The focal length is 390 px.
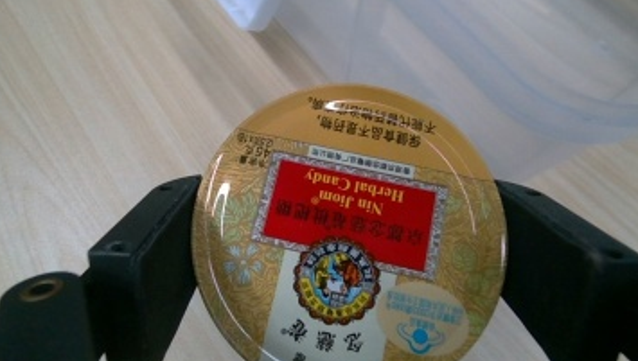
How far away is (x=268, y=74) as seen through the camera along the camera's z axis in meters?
0.22

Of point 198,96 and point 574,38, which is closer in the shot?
point 198,96

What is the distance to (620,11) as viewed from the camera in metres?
0.25

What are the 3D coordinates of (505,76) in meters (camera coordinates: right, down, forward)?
(0.110, -0.062, 0.232)

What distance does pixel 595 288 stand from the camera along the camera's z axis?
0.218 feet

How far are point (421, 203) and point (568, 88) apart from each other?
20.5 cm

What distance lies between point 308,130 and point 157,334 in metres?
0.05

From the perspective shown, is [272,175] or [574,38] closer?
[272,175]

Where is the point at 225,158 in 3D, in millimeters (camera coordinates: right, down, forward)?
(-20, -5, 83)

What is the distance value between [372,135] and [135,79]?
185mm

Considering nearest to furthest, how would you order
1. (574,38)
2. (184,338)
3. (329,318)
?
1. (329,318)
2. (184,338)
3. (574,38)

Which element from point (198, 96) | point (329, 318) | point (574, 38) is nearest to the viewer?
point (329, 318)

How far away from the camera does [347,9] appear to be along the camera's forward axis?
0.24m

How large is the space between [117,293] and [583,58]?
277 mm

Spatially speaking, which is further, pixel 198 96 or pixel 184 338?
pixel 198 96

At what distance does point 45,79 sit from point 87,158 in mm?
59

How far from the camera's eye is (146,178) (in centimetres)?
20.0

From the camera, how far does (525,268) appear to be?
8.3cm

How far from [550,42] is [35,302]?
0.923 feet

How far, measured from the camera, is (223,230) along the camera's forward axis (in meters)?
0.08

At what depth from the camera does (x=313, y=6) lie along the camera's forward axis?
9.52 inches

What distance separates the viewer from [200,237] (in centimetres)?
8.0

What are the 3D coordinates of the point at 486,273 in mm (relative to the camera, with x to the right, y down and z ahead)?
(33, 19, 80)
